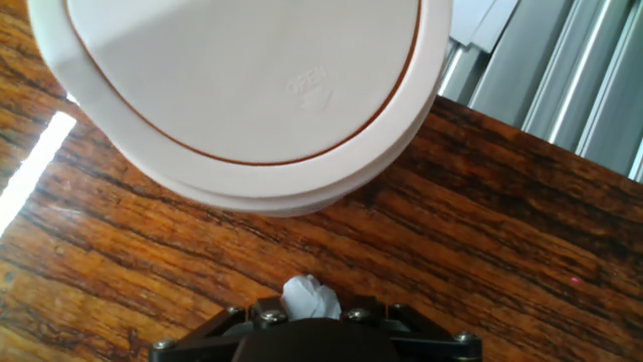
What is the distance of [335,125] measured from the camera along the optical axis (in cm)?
14.7

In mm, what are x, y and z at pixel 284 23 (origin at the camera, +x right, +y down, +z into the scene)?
(-12, -47, 139)

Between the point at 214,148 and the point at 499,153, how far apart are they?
21.5cm

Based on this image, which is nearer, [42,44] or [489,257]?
[42,44]

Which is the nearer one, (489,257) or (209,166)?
(209,166)

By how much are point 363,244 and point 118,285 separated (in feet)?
0.497

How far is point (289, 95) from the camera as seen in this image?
14.3 centimetres

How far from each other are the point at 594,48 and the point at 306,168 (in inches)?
10.44

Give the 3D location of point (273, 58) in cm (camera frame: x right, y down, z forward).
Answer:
(-1.6, -3.6, 14.0)

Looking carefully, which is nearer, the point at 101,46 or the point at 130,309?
the point at 101,46

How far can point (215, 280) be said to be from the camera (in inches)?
10.97

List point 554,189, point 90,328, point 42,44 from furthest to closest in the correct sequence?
point 554,189
point 90,328
point 42,44

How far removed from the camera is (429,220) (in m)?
0.289

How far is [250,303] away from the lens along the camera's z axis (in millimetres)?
275

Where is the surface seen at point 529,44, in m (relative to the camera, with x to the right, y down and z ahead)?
(0.139, -0.089, 0.309)

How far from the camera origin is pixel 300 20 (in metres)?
0.140

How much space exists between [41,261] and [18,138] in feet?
0.261

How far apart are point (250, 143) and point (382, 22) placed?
0.188ft

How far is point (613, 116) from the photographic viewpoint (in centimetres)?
30.4

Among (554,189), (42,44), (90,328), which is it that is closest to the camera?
(42,44)

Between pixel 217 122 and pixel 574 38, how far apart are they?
0.908 ft

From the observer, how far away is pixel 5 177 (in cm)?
28.4

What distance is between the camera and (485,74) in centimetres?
30.5
